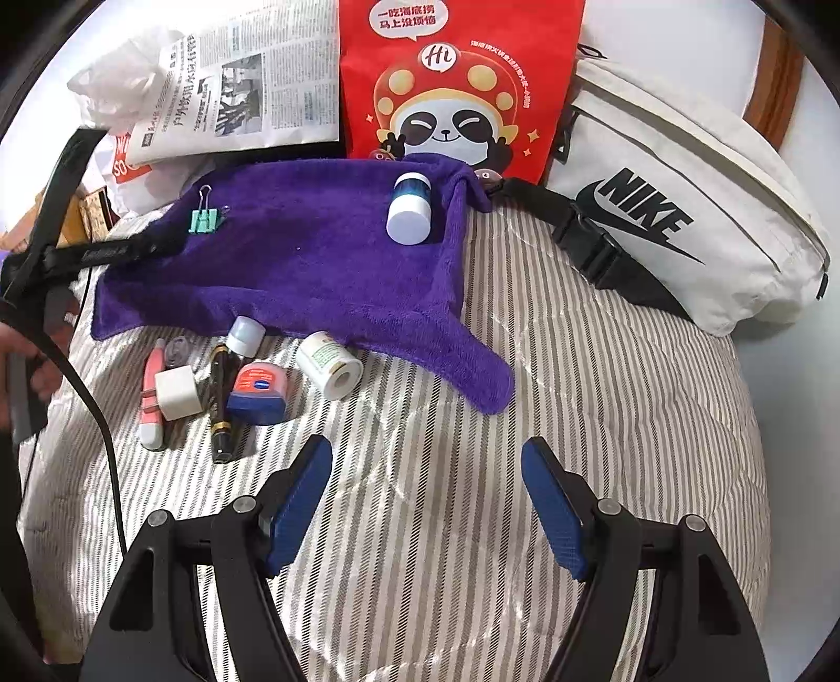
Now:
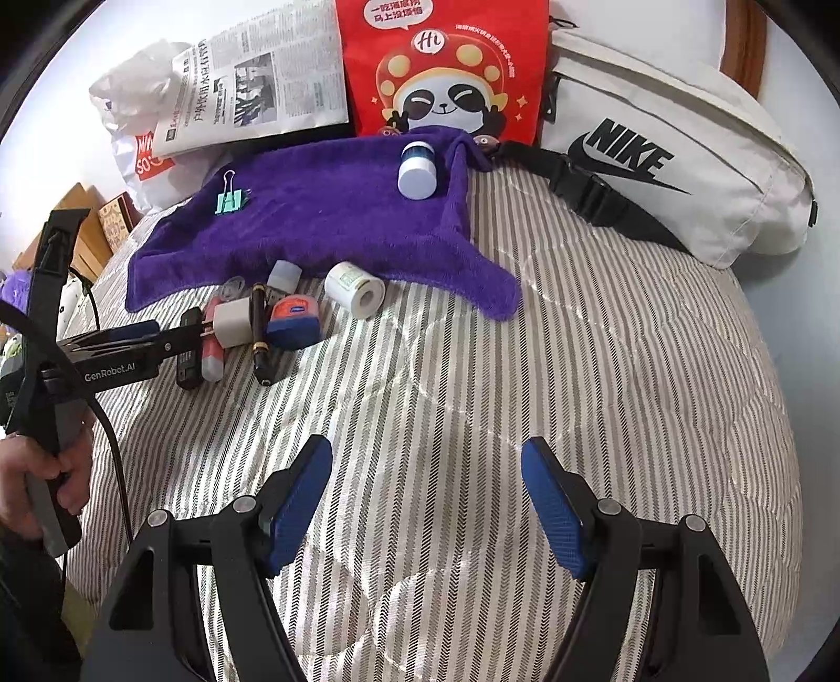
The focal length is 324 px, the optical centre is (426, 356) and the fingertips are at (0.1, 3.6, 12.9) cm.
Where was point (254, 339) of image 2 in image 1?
[215, 417]
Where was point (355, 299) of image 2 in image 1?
[329, 383]
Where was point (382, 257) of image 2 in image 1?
[362, 331]
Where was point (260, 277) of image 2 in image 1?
[223, 328]
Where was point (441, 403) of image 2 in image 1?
[419, 507]
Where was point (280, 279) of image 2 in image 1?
[245, 340]
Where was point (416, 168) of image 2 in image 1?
[409, 211]
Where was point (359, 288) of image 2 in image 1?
[334, 372]
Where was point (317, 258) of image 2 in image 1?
[288, 321]
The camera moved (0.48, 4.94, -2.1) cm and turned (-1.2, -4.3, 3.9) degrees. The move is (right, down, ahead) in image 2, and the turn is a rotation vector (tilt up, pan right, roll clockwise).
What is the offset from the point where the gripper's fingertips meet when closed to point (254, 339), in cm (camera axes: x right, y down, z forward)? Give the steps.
Match in image 1: (215, 417)
Lens distortion: too large to triangulate
Estimated depth ≈ 18.8 cm
Right of the camera ≈ -11.1 cm
Down from the camera ≈ -1.1 cm
From the fingertips = (right, down, depth) − fingertips = (-11.1, -1.1, 18.8) − (0.1, 3.6, 12.9) = (-11.2, -4.7, 5.9) cm
Between the fingers? no
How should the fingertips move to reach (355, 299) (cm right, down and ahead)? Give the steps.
Match in image 1: (329, 383)
Lens distortion: small
Corrected for the turn = (329, 383) rotated by (1.2, 4.3, -3.9) degrees = (357, 381)
Disparity in y = 381 − 299 = 82 px
Pixels from centre = 381 − 356 = 25 px
Depth = (focal length × move down − pixels from centre × move ahead) / disparity = (324 × 4.94 − 25 × (-2.1)) / 82 = (1600.56 − (-52.5)) / 82 = 1653.06 / 82 = 20.2 cm
Right of the camera = (x − centre x) × depth / focal length = (355 − 426) × 20.2 / 324 = -4.4 cm
Down from the camera = (y − centre y) × depth / focal length = (299 − 356) × 20.2 / 324 = -3.6 cm
From the fingertips = (right, down, depth) − fingertips = (-4.4, -3.6, 20.2) − (0.1, 3.6, 12.9) = (-4.5, -7.2, 7.3) cm
Between the fingers? no
